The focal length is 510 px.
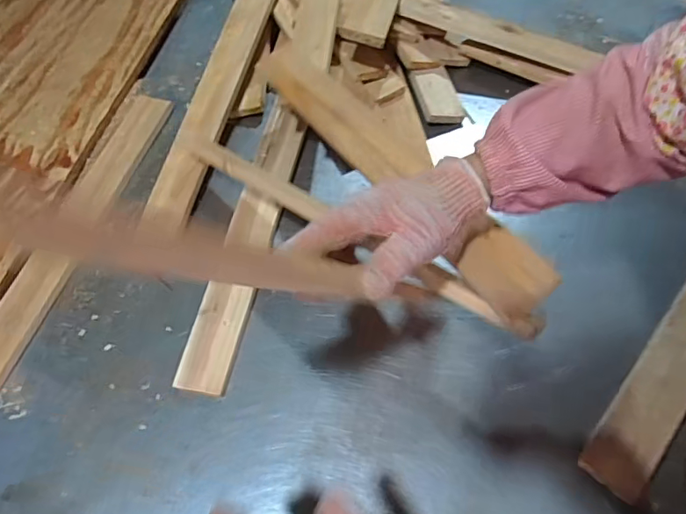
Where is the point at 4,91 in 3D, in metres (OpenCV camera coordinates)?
(-0.569, -0.279, 0.852)

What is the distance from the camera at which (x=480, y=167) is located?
40.1 centimetres

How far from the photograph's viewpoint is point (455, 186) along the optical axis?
0.395 meters

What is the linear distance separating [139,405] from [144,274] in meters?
0.174

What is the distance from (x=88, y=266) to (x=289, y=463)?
0.373 meters

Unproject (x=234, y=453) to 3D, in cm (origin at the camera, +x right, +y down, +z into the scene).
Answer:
(-11.9, 21.6, 55.7)

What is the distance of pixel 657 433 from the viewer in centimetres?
51.5

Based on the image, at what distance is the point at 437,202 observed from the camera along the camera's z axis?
0.387 metres

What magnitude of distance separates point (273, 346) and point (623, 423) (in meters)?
0.390

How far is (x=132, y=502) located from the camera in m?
0.532

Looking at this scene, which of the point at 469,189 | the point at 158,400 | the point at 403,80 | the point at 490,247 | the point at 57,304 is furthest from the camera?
the point at 403,80

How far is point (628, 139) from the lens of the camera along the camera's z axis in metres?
0.372

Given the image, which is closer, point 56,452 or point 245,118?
point 56,452

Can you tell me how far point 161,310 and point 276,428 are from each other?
21.9cm

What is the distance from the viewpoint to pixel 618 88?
1.207 ft

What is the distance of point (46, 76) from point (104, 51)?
0.106 metres

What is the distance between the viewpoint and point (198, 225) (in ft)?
2.311

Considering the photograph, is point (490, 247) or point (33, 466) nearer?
point (490, 247)

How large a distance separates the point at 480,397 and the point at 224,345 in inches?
11.98

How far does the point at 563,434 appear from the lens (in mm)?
550

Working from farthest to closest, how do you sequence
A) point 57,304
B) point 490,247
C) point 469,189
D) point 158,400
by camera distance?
point 57,304 → point 158,400 → point 490,247 → point 469,189

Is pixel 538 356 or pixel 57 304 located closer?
pixel 538 356

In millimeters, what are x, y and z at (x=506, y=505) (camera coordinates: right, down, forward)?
(166, 254, 515)
